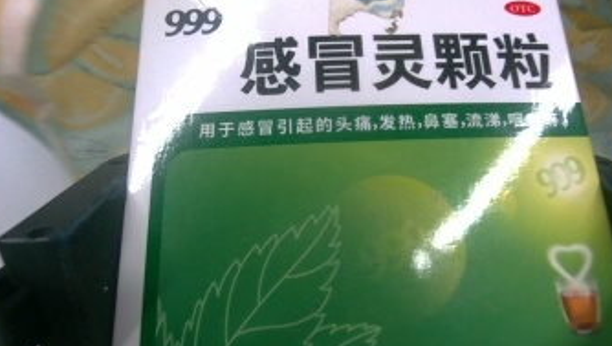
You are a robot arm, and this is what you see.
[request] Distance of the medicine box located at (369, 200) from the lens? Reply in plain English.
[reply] 0.075 meters.
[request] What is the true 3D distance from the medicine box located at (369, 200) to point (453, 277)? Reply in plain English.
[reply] My estimate is 0.021 meters.
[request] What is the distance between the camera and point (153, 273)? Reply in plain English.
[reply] Roughly 0.072 meters.
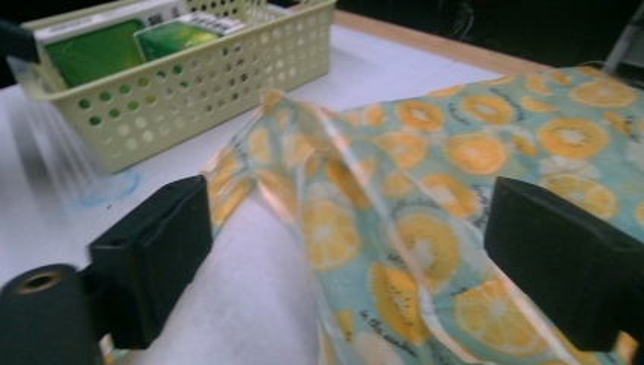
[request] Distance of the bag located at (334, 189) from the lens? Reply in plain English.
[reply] 0.228 meters.
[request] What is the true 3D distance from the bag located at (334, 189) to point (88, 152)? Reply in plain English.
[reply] My estimate is 0.248 meters.
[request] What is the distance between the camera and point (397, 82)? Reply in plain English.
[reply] Roughly 0.367 meters.
